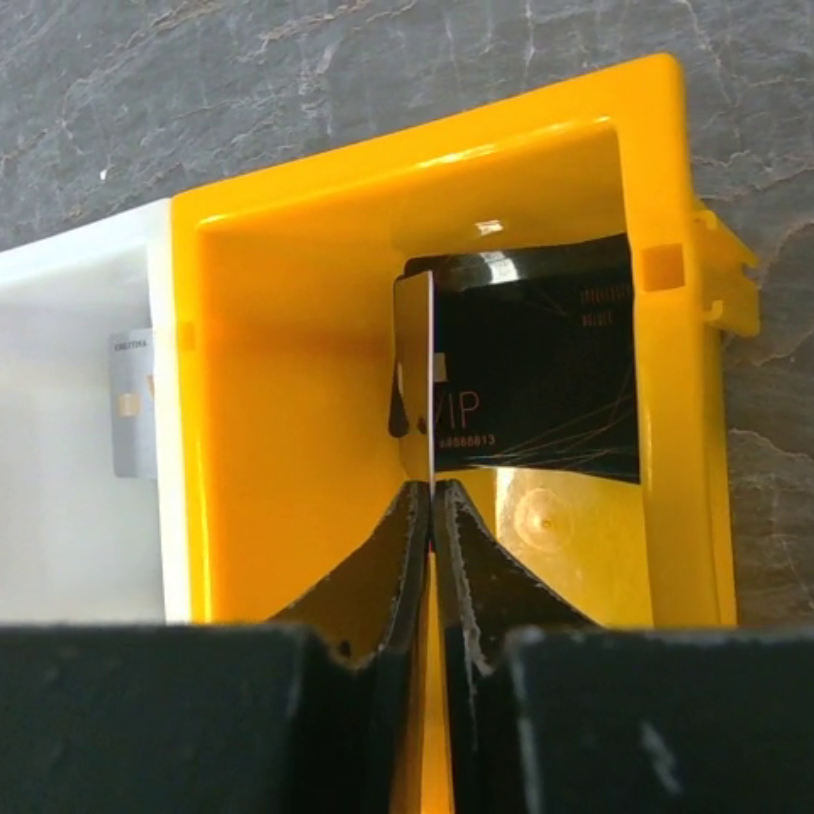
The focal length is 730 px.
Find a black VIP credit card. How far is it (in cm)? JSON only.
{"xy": [535, 382], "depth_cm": 19.8}
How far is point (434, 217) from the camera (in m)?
0.171
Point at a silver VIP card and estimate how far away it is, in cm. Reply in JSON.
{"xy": [129, 346], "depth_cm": 26.7}
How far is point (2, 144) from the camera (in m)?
0.361
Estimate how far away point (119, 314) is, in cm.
25.9
